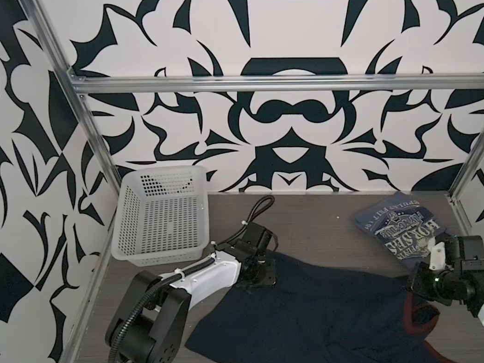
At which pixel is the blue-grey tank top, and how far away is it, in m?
(402, 222), 1.102 m
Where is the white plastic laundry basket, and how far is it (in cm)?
(162, 212), 117.0 cm
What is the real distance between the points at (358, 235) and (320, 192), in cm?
23.7
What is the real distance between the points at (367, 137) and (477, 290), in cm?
67.0
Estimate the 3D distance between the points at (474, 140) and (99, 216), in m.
1.234
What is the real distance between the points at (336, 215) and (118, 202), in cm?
69.0
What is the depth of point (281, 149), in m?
1.136
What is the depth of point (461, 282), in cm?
59.1
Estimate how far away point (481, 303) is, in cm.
55.3
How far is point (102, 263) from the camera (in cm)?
111.1
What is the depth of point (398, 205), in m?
1.152
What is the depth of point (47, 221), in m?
0.880
